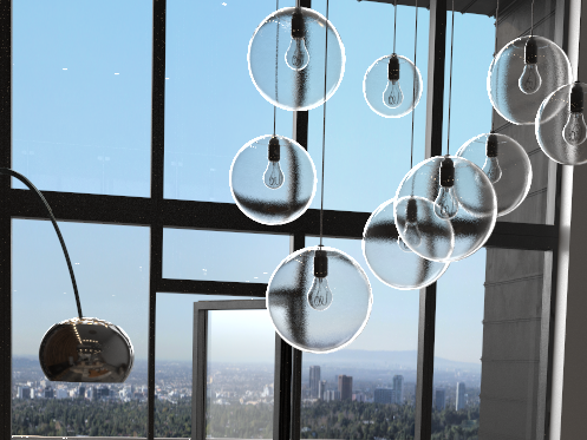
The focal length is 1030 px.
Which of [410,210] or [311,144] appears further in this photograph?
[311,144]

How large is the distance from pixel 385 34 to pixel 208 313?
6.85 feet

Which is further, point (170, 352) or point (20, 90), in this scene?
point (170, 352)

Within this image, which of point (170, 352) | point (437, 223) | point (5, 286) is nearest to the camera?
point (437, 223)

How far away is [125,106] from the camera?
645cm

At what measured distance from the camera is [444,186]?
2.33m

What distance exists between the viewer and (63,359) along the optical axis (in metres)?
3.45

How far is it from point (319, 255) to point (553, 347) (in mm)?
4742

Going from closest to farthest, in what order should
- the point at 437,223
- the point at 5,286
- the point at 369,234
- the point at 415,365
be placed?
the point at 437,223 < the point at 369,234 < the point at 5,286 < the point at 415,365

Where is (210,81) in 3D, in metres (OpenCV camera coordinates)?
(-0.49, -0.80, 6.57)

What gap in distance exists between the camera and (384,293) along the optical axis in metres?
6.62

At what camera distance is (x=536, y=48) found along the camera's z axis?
2.73m

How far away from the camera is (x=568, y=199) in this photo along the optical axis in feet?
21.9

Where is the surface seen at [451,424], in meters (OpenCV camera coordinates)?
(1.03, 1.30, 6.60)

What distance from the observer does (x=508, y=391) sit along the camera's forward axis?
670cm

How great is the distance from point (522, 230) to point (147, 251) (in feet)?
7.81

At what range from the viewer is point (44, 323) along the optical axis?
6.20m

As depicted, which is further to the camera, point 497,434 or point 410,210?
point 497,434

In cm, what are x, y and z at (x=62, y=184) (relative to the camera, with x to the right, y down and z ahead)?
(-135, -19, 632)

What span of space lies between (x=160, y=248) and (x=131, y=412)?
996 mm

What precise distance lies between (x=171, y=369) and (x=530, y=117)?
21.0m

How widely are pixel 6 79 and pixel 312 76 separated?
158 inches

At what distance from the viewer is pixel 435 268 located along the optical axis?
2629mm
